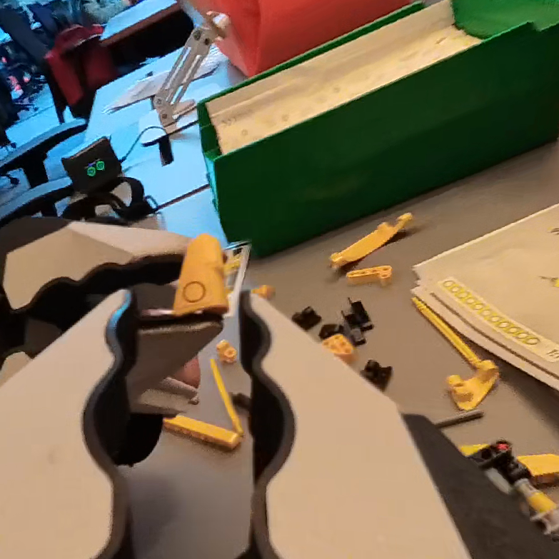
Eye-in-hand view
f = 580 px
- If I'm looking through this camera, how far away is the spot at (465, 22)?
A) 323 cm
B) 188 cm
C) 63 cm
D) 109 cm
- C
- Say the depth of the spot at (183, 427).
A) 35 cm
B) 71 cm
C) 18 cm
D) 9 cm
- A
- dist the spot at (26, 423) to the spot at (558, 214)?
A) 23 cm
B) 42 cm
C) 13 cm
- B
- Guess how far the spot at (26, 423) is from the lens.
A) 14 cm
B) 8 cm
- B
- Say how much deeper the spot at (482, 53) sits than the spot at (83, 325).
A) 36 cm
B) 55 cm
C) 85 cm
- A
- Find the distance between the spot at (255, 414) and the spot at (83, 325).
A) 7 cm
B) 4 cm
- B
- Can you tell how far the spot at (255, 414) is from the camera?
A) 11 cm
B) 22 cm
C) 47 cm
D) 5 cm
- A
